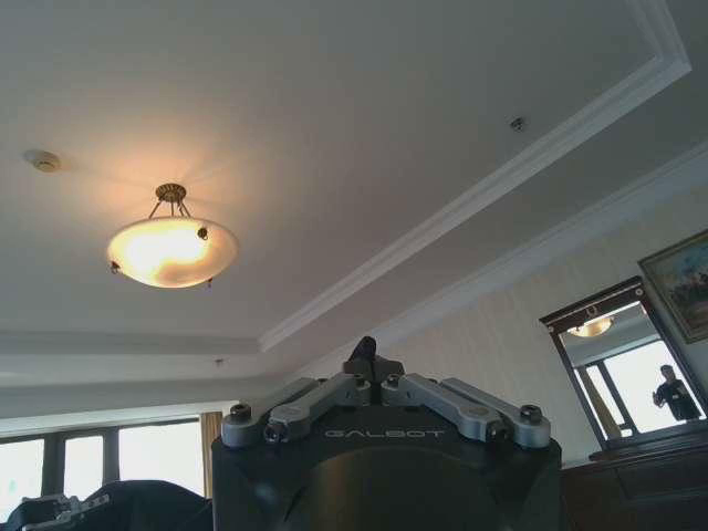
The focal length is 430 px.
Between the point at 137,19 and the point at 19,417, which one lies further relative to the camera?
the point at 19,417

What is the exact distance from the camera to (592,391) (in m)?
2.806

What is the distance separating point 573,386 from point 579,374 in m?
0.088

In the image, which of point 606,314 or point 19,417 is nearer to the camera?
point 606,314

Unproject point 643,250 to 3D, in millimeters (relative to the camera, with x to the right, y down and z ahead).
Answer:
(1854, -116, 2725)

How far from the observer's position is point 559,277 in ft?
9.946

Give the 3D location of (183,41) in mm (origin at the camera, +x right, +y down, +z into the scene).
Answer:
(-551, -752, 1422)

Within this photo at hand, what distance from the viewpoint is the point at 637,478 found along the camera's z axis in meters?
2.347

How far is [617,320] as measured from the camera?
2753mm

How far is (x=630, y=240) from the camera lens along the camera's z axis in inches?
109.36

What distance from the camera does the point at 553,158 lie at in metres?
2.244

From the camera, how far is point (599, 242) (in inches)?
113.82

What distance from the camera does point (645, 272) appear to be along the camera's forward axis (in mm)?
2684

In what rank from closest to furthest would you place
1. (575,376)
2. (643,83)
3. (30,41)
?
1. (30,41)
2. (643,83)
3. (575,376)

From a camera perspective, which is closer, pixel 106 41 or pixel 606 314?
pixel 106 41

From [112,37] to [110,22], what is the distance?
0.147 feet

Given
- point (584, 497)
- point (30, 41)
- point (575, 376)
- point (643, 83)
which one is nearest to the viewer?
point (30, 41)

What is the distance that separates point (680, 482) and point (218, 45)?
2.977 meters

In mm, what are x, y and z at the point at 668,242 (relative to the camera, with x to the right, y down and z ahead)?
(1956, -160, 2645)

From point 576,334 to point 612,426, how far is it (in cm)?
59.4

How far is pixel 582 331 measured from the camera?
285.2 centimetres

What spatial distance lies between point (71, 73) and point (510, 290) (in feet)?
9.595

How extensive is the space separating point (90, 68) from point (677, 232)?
3.122m
